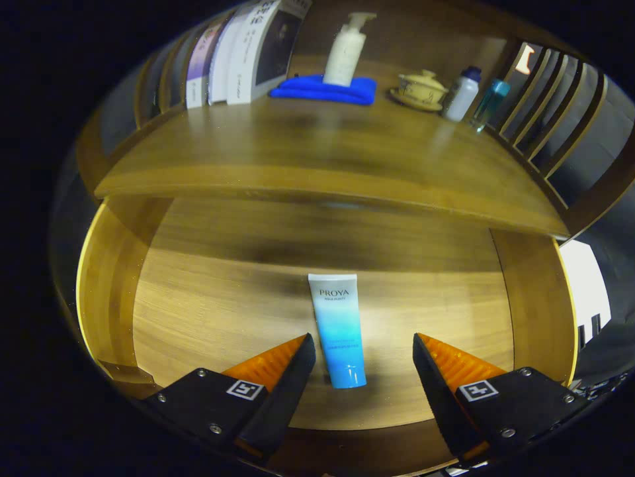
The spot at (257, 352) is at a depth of 16.6 centimetres.
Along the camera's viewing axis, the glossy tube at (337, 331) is 16.5 centimetres out.
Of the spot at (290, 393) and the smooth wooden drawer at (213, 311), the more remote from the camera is the smooth wooden drawer at (213, 311).
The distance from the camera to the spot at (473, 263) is 21.4 centimetres.
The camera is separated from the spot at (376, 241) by 22.7 centimetres.
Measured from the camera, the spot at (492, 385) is 4.4 centimetres away.
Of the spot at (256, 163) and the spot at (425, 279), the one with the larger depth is the spot at (425, 279).
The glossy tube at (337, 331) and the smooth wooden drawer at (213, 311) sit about 12.1 centimetres from each other.
